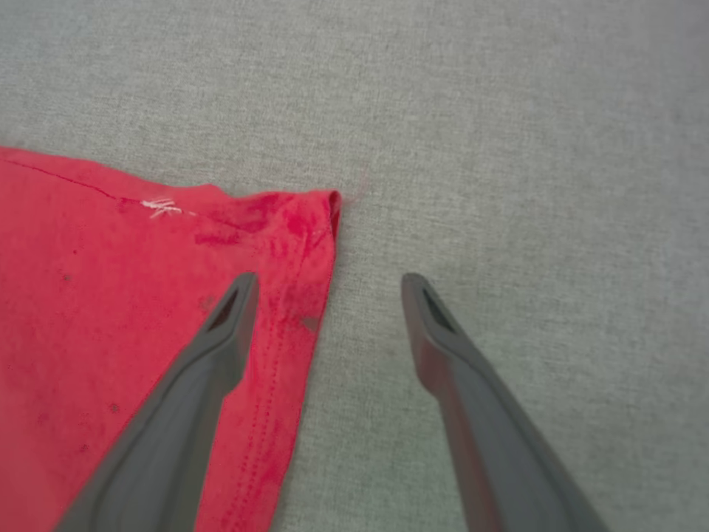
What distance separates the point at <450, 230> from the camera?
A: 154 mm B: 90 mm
A
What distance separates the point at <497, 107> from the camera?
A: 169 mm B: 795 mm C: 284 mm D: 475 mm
A
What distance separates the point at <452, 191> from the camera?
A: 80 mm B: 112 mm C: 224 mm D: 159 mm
D
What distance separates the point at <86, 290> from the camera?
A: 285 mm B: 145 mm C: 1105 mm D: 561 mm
B
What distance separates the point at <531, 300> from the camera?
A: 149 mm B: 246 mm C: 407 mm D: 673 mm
A
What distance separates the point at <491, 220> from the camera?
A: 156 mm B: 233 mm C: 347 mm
A
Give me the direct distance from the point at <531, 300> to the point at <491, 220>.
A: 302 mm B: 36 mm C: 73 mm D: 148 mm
B
